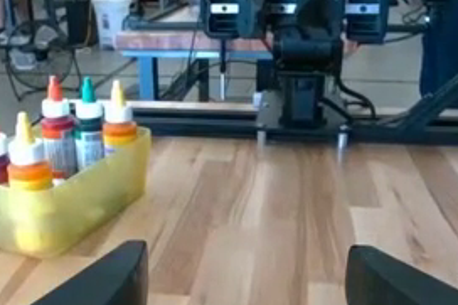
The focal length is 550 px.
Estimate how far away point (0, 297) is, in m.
0.417
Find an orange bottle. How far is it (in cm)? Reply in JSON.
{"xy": [120, 127], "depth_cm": 54.9}
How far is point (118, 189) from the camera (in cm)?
54.1
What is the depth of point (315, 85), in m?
0.728
